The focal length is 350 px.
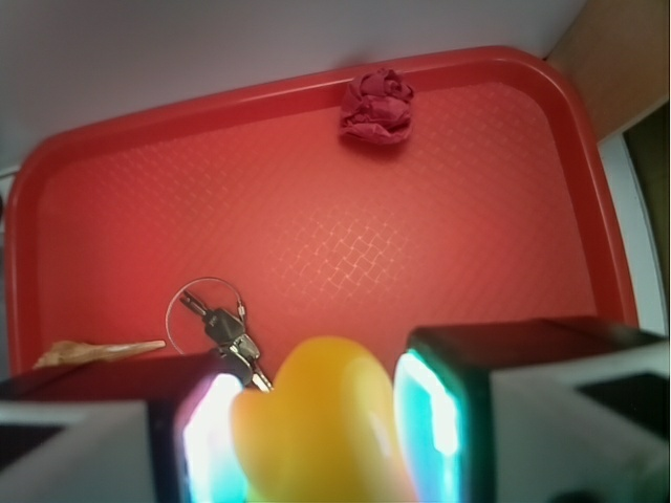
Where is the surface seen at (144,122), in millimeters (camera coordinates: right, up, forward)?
(-123, 95, 237)

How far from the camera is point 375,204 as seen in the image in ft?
0.740

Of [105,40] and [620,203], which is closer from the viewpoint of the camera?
[105,40]

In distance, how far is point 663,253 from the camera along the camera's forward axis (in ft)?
0.688

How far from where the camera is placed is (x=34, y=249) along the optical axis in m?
0.240

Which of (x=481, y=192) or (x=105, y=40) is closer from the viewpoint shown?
(x=105, y=40)

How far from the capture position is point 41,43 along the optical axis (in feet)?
0.559

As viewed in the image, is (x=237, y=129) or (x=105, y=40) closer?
(x=105, y=40)

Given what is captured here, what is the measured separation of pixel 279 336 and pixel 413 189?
0.423ft

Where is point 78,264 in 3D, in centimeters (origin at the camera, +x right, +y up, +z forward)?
(-17.0, -0.6, 23.6)

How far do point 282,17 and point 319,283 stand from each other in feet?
0.513

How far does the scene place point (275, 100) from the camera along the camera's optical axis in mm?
231

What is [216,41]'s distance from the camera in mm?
195

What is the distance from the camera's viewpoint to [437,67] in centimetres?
22.3

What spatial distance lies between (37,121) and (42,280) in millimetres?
114

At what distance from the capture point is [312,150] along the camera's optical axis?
0.233 m

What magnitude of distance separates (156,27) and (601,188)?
27.8cm

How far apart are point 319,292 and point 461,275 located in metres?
0.091

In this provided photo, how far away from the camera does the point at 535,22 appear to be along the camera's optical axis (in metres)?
0.202

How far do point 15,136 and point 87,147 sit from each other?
59 mm

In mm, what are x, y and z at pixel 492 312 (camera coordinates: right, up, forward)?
(109, -35, 213)
